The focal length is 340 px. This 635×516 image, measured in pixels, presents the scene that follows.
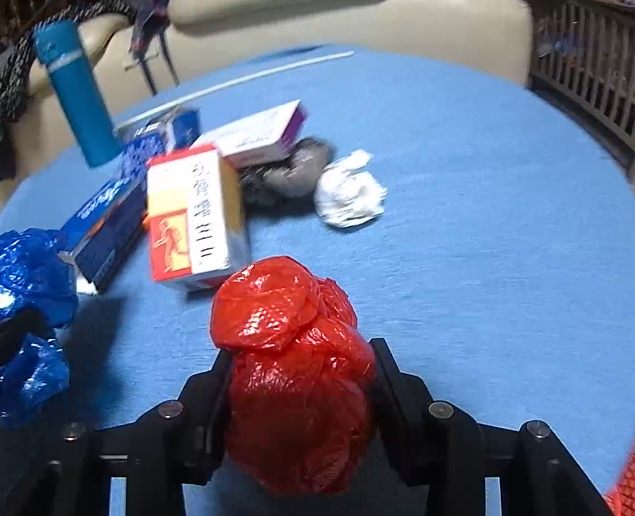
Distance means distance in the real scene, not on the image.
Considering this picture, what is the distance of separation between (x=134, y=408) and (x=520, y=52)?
96.4cm

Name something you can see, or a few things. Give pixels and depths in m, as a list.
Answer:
- white paper wad (348, 191): 0.220 m
- blue bag (19, 267): 0.113 m
- grey wad (295, 175): 0.218 m
- crumpled red plastic bag (290, 361): 0.088 m

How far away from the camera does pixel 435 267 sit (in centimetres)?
20.8

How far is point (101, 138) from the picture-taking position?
0.384 m

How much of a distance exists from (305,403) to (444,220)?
0.193 m

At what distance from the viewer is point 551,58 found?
1.554 meters

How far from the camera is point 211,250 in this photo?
0.174 meters

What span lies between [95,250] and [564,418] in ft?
1.011

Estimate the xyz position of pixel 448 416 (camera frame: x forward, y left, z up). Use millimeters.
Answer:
(72, -32, -38)

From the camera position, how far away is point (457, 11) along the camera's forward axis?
1.857 feet

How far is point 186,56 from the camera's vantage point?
0.662 m

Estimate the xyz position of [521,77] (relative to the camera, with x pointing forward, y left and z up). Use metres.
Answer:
(0.682, -0.542, 0.466)

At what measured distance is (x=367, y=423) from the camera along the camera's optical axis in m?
0.088

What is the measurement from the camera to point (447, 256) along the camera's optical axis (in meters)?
0.212

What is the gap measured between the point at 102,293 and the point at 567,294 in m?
0.332

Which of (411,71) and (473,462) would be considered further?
(411,71)

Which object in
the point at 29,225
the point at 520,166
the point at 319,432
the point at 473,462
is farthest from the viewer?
the point at 29,225

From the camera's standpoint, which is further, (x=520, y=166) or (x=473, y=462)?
(x=520, y=166)
